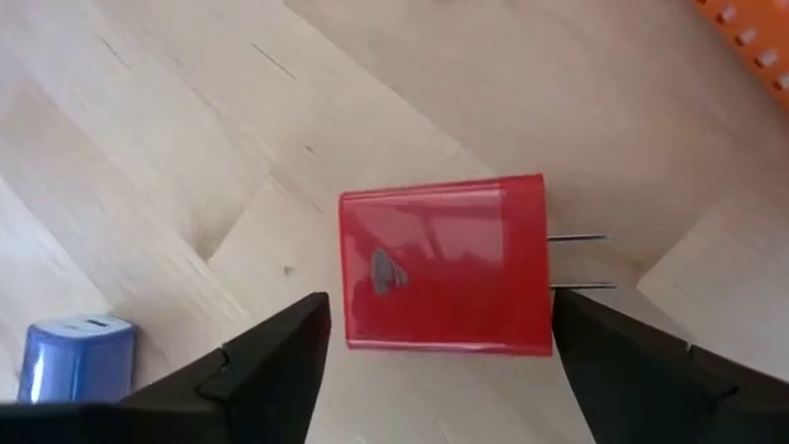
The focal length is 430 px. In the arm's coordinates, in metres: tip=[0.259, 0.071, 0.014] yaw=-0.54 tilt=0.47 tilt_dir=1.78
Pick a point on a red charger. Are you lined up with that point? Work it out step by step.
Red charger: pixel (440, 264)
Going straight down, the gripper lands at: (448, 311)
Gap right in the picture ≈ -0.001 m
Gap up in the picture ≈ 0.012 m
Picture right, in the arm's axes = (cos(yaw), sin(yaw)) = (cos(-0.54), sin(-0.54)) = (0.858, -0.514)
Picture up, in the arm's axes = (-sin(yaw), cos(yaw)) = (0.514, 0.858)
Move = gap right · picture right + gap up · picture up = -0.001 · (0.858, -0.514) + 0.012 · (0.514, 0.858) = (0.005, 0.011) m
Target = tip + move = (0.259, 0.071) + (0.005, 0.011) = (0.264, 0.082) m
Distance to move = √(0.005² + 0.011²) = 0.012 m
Lined up (within 0.02 m)? 0.012 < 0.02, so yes
